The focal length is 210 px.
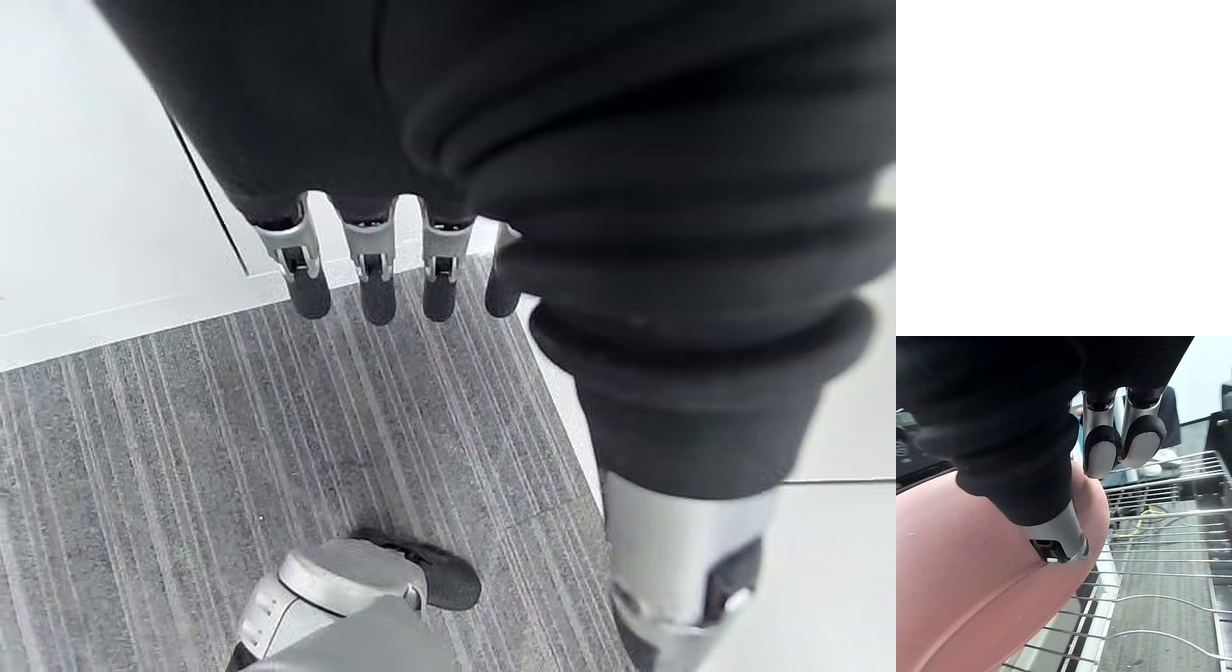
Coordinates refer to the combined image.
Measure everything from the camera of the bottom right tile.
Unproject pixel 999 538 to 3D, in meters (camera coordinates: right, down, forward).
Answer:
(-0.030, 0.016, 0.097)

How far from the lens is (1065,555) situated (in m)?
0.10

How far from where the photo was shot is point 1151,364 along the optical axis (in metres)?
0.08

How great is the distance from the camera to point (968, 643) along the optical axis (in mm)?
92

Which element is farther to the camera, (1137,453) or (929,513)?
(1137,453)

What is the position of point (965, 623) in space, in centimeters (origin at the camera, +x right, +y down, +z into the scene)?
(-4.2, 5.2, 8.9)

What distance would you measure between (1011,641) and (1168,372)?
0.14 m

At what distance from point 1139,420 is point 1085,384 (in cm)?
4.9

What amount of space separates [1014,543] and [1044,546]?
16 millimetres

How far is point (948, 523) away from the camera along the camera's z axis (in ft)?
0.31

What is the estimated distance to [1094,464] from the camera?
131 mm

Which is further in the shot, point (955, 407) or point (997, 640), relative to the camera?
point (997, 640)

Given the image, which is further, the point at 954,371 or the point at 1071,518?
the point at 1071,518

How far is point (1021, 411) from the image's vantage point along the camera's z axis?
0.158 ft

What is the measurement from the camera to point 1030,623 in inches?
4.48

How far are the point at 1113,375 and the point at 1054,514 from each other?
58 millimetres

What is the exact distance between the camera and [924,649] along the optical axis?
8.4 cm

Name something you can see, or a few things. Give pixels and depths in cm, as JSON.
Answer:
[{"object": "pink plate", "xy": [948, 574], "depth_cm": 8.8}]
